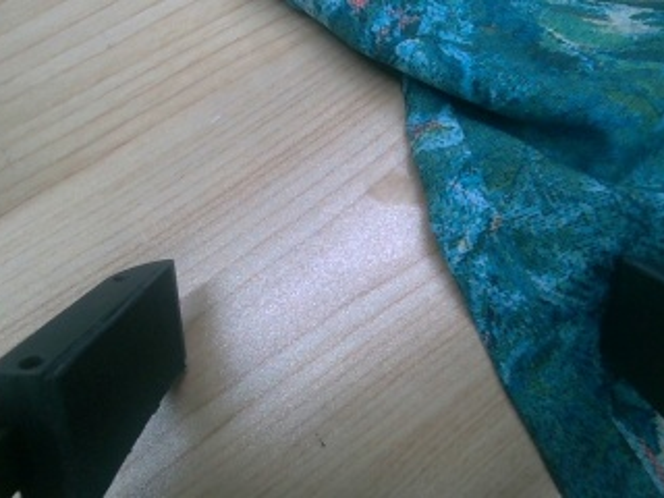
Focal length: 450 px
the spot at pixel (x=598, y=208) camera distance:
3.4 in
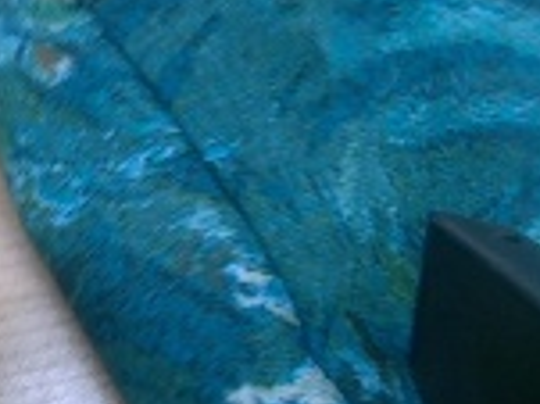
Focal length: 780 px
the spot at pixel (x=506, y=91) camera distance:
5.4 in
